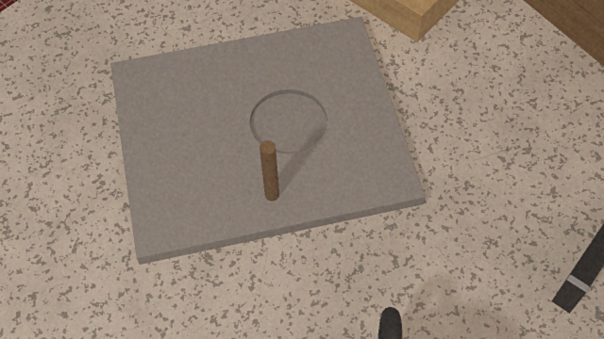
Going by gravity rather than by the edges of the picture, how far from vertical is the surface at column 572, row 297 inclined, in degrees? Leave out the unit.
0

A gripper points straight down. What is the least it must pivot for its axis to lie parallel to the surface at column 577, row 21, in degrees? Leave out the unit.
0

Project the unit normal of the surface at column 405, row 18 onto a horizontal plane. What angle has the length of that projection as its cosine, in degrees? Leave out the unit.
0

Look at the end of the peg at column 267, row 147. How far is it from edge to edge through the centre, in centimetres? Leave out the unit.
1.0

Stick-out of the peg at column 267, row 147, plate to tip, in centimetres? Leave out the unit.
5.9

